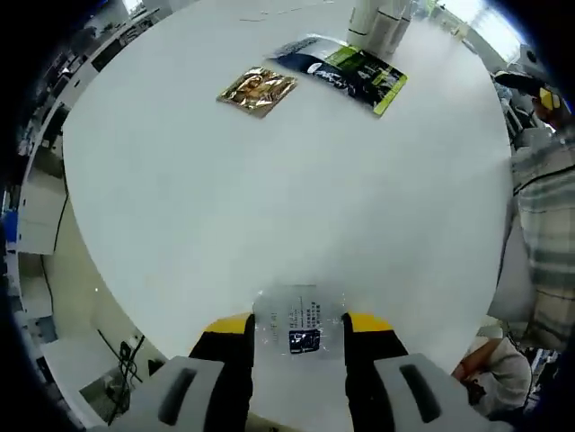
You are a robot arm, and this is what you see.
What is the true 3D distance from the spot at <198, 302> to the spot at <175, 336> in cm?
=> 5.0 cm
Quick one: depth of the spot at <175, 336> in cm?
=> 13.2 cm
How far is the spot at <427, 246> from where the picture was taken in cm?
=> 15.0 cm
How far is the spot at <225, 173> from where the picture was taken in cm?
=> 14.9 cm
how far away is the spot at <181, 139> from the spot at <362, 251>
I need it in cm.
=> 20.0 cm
